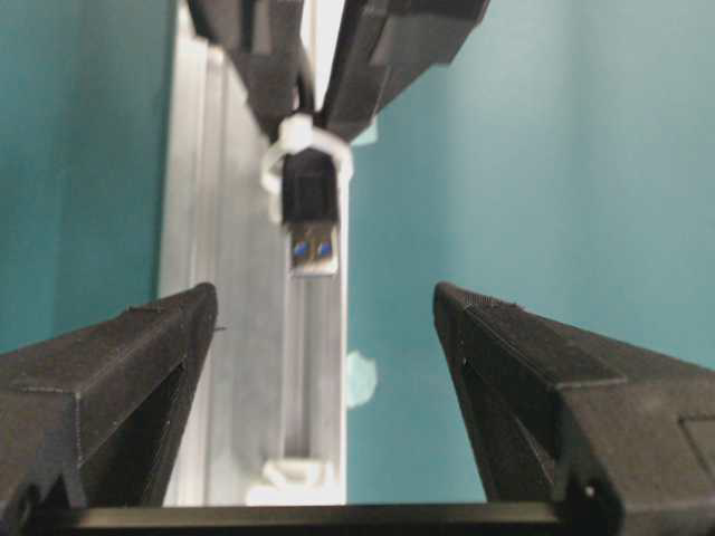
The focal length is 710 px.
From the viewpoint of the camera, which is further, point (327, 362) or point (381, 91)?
point (327, 362)

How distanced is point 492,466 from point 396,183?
14.2cm

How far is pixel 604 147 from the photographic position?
263mm

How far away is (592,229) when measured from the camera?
25.6cm

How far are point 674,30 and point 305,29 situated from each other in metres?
0.143

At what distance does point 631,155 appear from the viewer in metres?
0.262

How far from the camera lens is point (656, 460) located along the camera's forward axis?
7.4cm

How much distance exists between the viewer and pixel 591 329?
248 millimetres

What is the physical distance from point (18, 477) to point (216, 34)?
0.099 m

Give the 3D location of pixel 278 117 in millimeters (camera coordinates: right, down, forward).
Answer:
(-16, -36, 174)

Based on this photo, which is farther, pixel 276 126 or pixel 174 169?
pixel 174 169

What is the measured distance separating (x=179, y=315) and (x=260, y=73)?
0.194ft

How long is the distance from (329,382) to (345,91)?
0.330 feet

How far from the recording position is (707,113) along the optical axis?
26.7cm

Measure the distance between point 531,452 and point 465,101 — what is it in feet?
0.580

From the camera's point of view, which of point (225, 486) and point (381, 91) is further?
point (225, 486)

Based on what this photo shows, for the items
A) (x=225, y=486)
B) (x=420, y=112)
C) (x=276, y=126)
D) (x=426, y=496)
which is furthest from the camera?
(x=420, y=112)

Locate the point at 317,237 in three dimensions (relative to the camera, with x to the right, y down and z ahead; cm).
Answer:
(-0.6, -0.6, 16.7)

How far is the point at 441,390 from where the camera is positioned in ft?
0.794

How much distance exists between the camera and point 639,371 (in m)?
0.089

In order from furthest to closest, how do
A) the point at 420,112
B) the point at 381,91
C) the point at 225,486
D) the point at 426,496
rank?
the point at 420,112 → the point at 426,496 → the point at 225,486 → the point at 381,91

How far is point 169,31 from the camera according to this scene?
26.9cm

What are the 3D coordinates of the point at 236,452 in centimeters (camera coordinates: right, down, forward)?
(-3.2, 5.7, 21.3)
